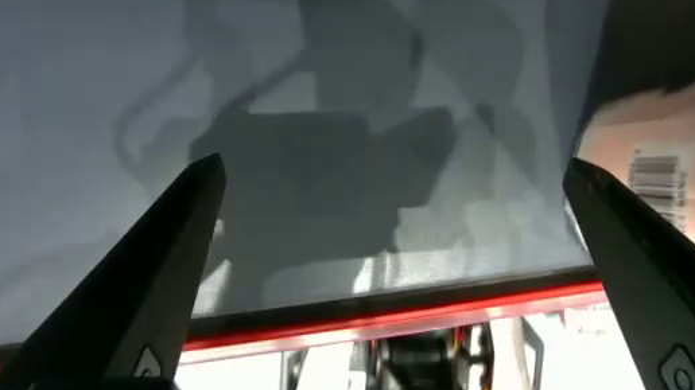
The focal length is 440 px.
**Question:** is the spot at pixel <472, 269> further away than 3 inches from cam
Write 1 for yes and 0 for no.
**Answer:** 1

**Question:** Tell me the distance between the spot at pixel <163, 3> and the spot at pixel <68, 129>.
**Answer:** 2.3 inches

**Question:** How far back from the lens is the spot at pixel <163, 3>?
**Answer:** 6.4 inches

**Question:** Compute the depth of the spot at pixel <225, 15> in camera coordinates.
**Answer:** 6.5 inches

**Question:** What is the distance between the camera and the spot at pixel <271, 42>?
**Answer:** 6.6 inches

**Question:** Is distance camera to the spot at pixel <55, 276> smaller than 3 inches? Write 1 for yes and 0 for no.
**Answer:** 0

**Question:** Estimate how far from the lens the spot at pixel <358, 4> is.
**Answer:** 6.7 inches

